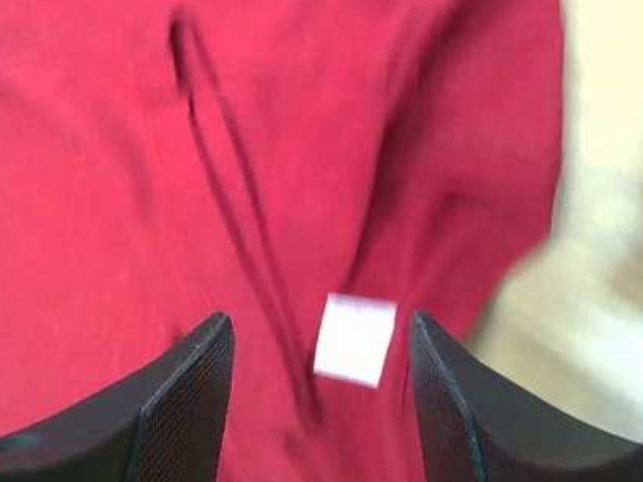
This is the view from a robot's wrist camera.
Input: Determine the distance from the shirt @ (24, 210) to the label @ (355, 341). (Unit: inches) Digits only.
Output: 7.1
Input: Order the label @ (355, 341) and the shirt @ (24, 210) by distance to the camera: which is closest?
Output: label
Input: distance from camera to the point at (475, 473) (inches)? Digits only.
Output: 3.0
Input: Of the two, the point at (550, 337) and the point at (290, 63), which one is farther back?
Output: point at (290, 63)
